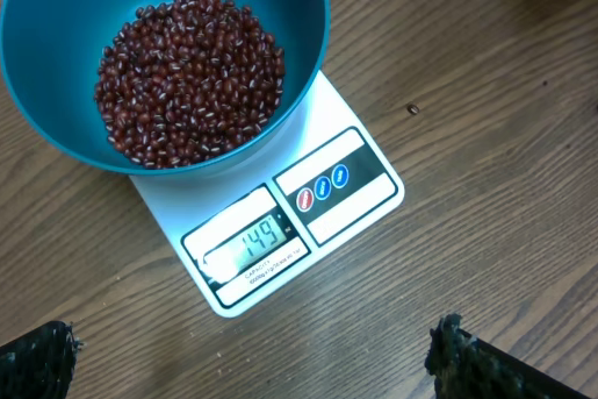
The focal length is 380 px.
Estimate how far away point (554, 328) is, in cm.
24.7
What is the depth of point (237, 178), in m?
0.252
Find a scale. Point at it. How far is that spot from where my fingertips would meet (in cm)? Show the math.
Where the fingertips would meet: at (254, 344), depth ~ 9.5 cm
Scale: at (254, 220), depth ~ 25.0 cm
Forward = object depth - fingertip depth = 25.0 - 9.5 = 15.5 cm
Right of the fingertips ~ -0.1 cm
Down from the fingertips ~ -2.7 cm
Total distance = sqrt(forward**2 + right**2 + down**2) = sqrt(15.5**2 + (-0.1)**2 + (-2.7)**2) = 15.7 cm
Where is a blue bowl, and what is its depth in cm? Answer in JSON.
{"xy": [56, 33], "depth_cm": 21.7}
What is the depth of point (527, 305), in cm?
25.1
